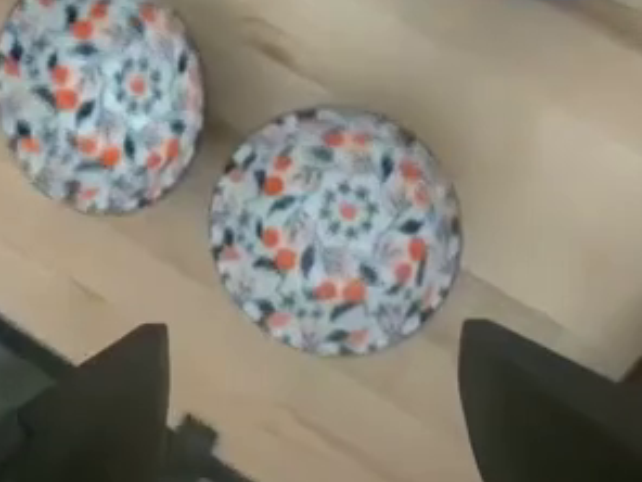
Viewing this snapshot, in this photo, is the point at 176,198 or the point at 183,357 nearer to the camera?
the point at 176,198

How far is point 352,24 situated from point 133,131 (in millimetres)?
122

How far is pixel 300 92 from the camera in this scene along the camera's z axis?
370 mm

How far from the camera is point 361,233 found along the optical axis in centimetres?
31.4

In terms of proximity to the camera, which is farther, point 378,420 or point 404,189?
point 378,420

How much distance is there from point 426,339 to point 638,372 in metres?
0.106

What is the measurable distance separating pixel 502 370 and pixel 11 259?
42.0 centimetres

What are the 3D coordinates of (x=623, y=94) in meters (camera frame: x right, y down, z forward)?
(0.139, -0.068, 0.337)

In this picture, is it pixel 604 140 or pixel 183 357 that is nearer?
pixel 604 140

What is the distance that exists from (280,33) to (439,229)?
0.441ft

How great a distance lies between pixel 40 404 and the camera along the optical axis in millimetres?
72

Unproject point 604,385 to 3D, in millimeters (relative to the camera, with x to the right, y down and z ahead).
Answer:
(33, 17, 87)

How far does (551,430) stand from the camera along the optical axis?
8.2 centimetres

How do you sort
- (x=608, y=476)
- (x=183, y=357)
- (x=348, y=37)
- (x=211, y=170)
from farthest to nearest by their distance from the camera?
(x=183, y=357) > (x=211, y=170) > (x=348, y=37) > (x=608, y=476)

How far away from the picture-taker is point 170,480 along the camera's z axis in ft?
1.496

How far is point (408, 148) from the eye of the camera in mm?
310

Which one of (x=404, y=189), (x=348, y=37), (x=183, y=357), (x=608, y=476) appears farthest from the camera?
(x=183, y=357)

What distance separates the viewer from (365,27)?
35.2 cm

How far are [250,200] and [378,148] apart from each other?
0.065m

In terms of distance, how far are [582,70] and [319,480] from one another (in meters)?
0.280

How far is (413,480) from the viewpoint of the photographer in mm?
425

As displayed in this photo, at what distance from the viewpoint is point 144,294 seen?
429 mm

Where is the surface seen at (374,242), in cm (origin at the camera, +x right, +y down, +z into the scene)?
(2.3, 0.0, 31.5)
